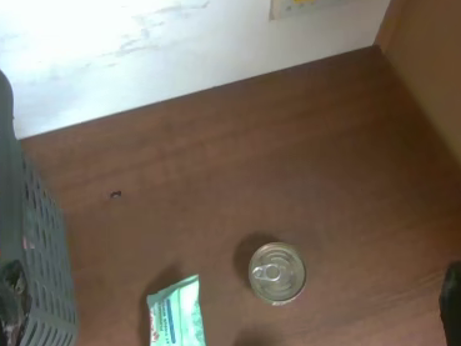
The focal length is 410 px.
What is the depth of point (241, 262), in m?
0.559
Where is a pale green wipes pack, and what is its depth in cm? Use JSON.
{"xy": [175, 316], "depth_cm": 48.5}
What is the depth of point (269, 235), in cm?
58.0
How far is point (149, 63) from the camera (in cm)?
61.2
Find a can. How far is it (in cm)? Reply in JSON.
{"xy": [279, 275], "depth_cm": 52.2}
